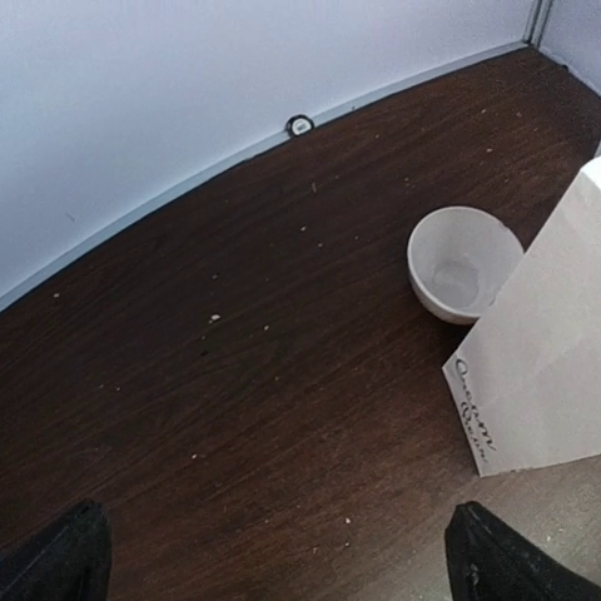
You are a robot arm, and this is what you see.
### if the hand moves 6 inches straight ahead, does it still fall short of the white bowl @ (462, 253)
Yes

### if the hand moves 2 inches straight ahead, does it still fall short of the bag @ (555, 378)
Yes

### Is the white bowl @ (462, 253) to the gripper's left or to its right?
Right

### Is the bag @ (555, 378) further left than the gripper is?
No

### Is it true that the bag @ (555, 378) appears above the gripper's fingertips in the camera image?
Yes

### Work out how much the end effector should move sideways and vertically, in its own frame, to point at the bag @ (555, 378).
Right 5.9 inches, down 1.0 inches

